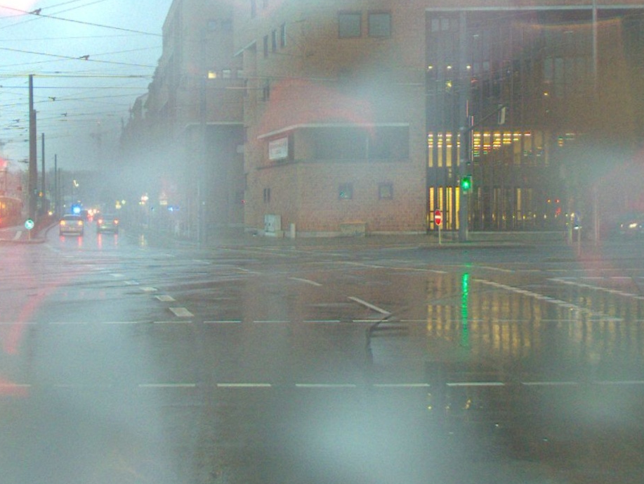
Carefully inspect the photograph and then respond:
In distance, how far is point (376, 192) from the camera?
225ft

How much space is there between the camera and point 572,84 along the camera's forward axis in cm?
4412

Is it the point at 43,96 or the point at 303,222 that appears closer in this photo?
the point at 43,96

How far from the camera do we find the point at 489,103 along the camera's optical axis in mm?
67109

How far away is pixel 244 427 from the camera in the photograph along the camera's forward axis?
7927 mm

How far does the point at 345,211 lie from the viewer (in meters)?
68.7

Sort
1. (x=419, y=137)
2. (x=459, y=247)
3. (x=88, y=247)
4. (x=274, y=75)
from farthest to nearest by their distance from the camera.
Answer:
(x=274, y=75)
(x=419, y=137)
(x=88, y=247)
(x=459, y=247)

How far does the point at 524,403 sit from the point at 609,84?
3653 centimetres

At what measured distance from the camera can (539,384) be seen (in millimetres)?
10134

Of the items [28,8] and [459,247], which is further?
[459,247]

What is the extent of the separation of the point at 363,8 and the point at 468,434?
204ft

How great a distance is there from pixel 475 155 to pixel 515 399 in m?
51.6

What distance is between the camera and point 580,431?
792 centimetres

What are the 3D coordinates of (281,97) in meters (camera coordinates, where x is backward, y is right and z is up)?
(-73.18, -2.60, 8.91)

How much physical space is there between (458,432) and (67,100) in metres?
7.08

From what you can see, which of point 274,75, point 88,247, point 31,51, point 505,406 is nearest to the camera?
point 505,406

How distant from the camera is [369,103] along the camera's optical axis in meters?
68.5

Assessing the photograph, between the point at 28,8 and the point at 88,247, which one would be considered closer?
the point at 28,8

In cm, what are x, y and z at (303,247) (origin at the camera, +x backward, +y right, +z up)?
(-6890, -110, -29)

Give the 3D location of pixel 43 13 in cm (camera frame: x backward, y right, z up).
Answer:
(-1297, -321, 250)

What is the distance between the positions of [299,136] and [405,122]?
6.71m

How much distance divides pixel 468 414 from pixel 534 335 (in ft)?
121

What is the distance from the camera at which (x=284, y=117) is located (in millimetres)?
72208
